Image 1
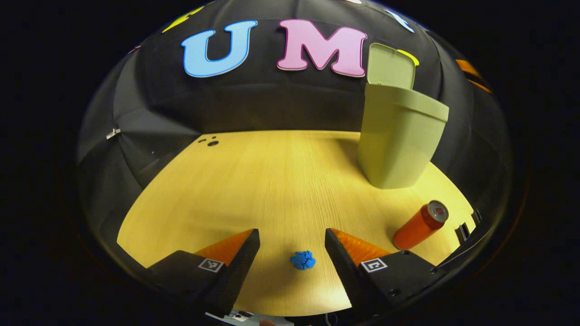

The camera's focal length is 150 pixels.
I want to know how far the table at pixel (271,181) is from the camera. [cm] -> 36.1 centimetres.
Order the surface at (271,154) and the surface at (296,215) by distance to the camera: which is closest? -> The surface at (296,215).
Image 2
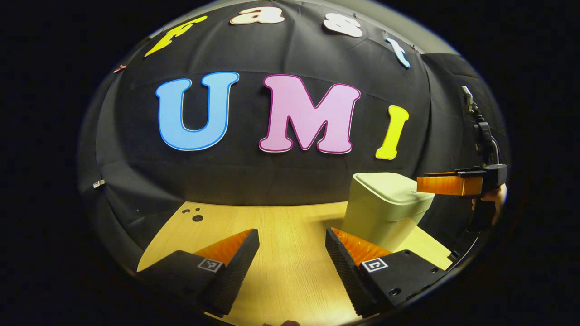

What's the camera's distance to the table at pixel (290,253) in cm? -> 38.7 centimetres.
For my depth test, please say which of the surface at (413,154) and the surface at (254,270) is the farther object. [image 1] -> The surface at (413,154).
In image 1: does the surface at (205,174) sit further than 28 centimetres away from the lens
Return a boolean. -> True
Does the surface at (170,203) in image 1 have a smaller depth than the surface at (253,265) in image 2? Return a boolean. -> True
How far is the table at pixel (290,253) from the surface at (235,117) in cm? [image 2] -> 52.4 centimetres.
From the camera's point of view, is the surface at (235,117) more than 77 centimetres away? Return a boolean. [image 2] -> False
